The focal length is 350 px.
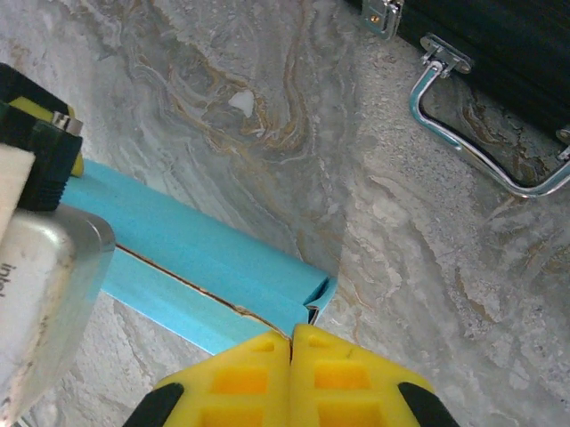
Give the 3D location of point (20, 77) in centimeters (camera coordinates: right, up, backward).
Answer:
(-8.5, 4.4, -11.0)

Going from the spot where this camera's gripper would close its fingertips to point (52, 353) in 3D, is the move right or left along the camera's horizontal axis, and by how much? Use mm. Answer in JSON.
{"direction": "left", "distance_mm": 48}

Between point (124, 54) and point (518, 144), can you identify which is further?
point (124, 54)

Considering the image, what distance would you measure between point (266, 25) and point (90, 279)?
0.251 meters

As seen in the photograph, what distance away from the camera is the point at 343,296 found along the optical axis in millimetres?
231

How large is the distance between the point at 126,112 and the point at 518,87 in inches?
10.72

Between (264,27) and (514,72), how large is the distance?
0.572 feet

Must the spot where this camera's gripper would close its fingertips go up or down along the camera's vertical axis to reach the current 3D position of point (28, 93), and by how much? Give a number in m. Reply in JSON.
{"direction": "up", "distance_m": 0.076}

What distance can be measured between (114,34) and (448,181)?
29.0cm

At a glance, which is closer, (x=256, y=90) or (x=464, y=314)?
(x=464, y=314)

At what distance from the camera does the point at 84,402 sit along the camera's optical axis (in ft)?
0.837

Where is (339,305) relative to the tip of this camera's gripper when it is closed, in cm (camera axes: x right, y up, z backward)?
(3.5, -2.6, -13.8)

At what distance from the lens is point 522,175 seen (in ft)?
0.722

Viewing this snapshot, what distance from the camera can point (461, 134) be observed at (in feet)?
0.720

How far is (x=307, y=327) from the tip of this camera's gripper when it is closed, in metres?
0.008

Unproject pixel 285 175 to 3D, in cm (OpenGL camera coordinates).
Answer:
(-0.1, 2.7, -24.8)

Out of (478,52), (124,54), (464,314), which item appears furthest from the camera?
(124,54)

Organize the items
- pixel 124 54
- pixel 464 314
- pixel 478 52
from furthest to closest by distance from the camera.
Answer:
pixel 124 54, pixel 464 314, pixel 478 52

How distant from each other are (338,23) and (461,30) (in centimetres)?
9.6

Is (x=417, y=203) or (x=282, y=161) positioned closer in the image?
(x=417, y=203)

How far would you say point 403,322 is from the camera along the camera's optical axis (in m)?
0.223

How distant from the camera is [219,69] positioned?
10.54 inches

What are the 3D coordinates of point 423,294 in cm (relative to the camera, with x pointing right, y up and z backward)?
(8.8, -5.2, -22.3)

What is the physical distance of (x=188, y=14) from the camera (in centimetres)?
27.9

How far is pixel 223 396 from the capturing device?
60 millimetres

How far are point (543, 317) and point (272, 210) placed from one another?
0.183 m

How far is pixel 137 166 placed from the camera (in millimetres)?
271
